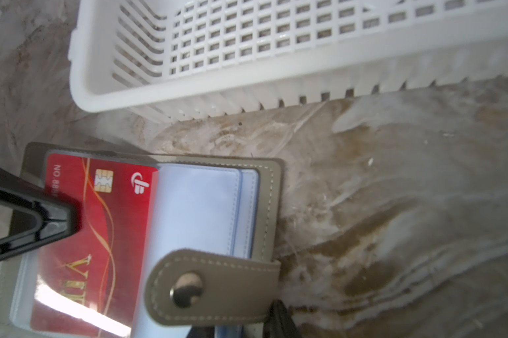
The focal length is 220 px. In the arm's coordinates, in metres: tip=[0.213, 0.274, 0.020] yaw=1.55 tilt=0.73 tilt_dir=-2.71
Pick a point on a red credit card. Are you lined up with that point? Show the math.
Red credit card: at (93, 237)
Going straight down, the gripper lands at: (246, 312)
Offset right in the picture ≈ -0.081 m
Offset up in the picture ≈ 0.028 m
Picture right, in the arm's axes = (cos(yaw), sin(yaw)) = (cos(1.55), sin(1.55)) = (0.021, 1.000)
Picture up, in the arm's axes = (-sin(yaw), cos(yaw)) = (-1.000, 0.021)
Move = offset right * picture right + offset up * picture up = -0.081 * (0.021, 1.000) + 0.028 * (-1.000, 0.021) = (-0.030, -0.080) m
Target = tip + move = (0.213, 0.274) + (-0.030, -0.080) = (0.183, 0.194) m
Length of the move = sqrt((-0.030)^2 + (-0.080)^2) = 0.085 m
Lined up (within 0.02 m)? 0.085 >= 0.02, so no
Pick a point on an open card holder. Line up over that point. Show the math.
Open card holder: at (268, 196)
Going straight down, the gripper lands at: (246, 312)
Offset right in the picture ≈ 0.010 m
Offset up in the picture ≈ 0.047 m
Picture right, in the arm's axes = (cos(yaw), sin(yaw)) = (cos(1.55), sin(1.55)) = (0.021, 1.000)
Picture up, in the arm's axes = (-sin(yaw), cos(yaw)) = (-1.000, 0.021)
Move = offset right * picture right + offset up * picture up = 0.010 * (0.021, 1.000) + 0.047 * (-1.000, 0.021) = (-0.047, 0.011) m
Target = tip + move = (0.213, 0.274) + (-0.047, 0.011) = (0.166, 0.285) m
Length of the move = sqrt((-0.047)^2 + 0.011^2) = 0.048 m
Already lined up (within 0.02 m)? 0.048 >= 0.02, so no
